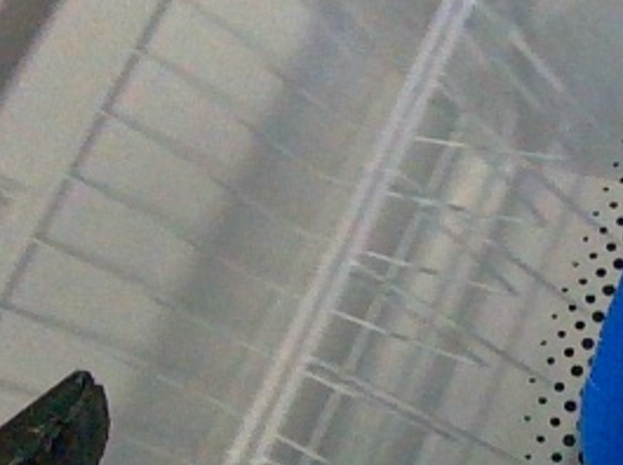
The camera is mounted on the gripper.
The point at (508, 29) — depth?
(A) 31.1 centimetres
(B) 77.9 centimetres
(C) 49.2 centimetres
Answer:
C
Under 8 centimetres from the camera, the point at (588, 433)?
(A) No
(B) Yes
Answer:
A
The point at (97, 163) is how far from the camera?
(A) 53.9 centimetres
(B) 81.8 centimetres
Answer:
A
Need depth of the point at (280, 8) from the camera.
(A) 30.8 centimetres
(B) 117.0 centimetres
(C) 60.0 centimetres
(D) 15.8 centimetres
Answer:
C
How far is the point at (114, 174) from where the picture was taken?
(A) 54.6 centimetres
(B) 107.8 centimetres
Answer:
A
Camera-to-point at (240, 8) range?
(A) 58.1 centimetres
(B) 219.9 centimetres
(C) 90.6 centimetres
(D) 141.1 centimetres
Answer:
A
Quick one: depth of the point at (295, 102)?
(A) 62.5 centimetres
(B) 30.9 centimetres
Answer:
A
